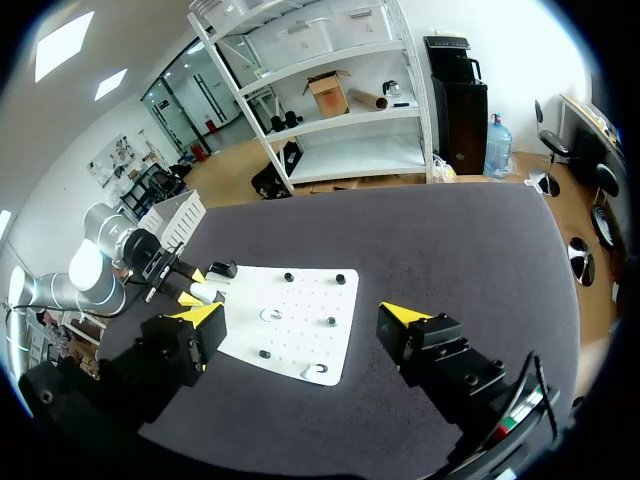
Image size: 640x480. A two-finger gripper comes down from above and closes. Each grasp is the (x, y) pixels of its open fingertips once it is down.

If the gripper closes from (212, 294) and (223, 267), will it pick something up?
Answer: No

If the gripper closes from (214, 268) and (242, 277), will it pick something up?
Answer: Yes

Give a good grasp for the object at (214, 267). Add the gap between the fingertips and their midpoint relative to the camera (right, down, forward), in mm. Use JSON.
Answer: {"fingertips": [[223, 286], [235, 258]], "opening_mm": 59, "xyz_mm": [-142, 71, 365]}

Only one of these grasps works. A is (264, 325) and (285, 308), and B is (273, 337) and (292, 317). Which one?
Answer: A

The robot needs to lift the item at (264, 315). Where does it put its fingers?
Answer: [[269, 331], [279, 304]]

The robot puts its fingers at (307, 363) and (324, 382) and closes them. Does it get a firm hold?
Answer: Yes

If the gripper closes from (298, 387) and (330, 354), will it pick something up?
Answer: Yes

